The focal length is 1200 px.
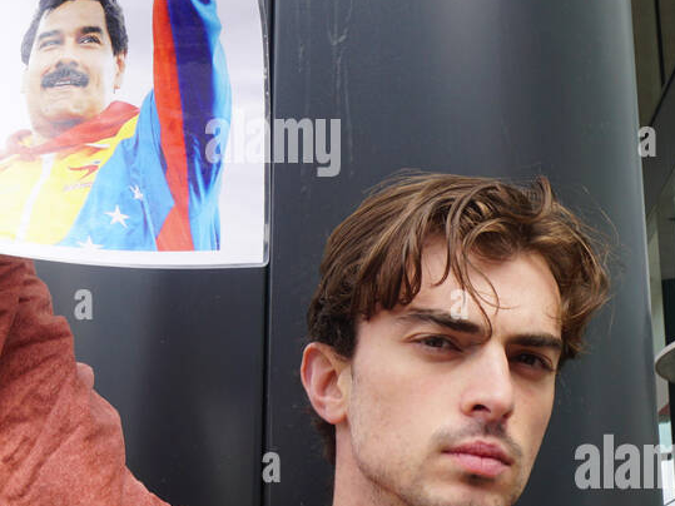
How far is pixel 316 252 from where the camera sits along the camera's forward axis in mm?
2167

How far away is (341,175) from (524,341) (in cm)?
64

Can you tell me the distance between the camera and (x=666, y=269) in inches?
577

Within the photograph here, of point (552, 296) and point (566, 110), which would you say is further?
point (566, 110)

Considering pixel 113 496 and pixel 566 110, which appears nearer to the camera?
pixel 113 496

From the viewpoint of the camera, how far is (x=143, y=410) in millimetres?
2201

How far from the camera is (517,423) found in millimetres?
1637

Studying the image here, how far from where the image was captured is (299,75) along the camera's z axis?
2.24 meters

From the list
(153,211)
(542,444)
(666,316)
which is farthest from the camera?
(666,316)

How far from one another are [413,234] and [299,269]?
0.46 metres

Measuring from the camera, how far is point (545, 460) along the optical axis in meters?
2.13

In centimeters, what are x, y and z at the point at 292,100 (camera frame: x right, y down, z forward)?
(-9, -29, 223)

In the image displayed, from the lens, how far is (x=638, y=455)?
219cm

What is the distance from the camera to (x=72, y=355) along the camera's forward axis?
1.91 m

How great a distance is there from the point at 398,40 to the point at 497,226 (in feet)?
2.02

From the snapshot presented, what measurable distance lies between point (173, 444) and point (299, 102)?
2.20 feet

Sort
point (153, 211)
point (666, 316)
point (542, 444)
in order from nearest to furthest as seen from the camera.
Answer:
point (153, 211) → point (542, 444) → point (666, 316)

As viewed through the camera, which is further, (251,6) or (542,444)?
(542,444)

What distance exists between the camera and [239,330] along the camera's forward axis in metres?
2.18

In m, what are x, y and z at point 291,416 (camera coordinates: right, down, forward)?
(-0.08, 0.29, 2.12)

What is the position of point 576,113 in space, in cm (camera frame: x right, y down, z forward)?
(45, -26, 228)

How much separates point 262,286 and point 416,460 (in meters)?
0.61

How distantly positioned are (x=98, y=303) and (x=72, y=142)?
0.64 metres
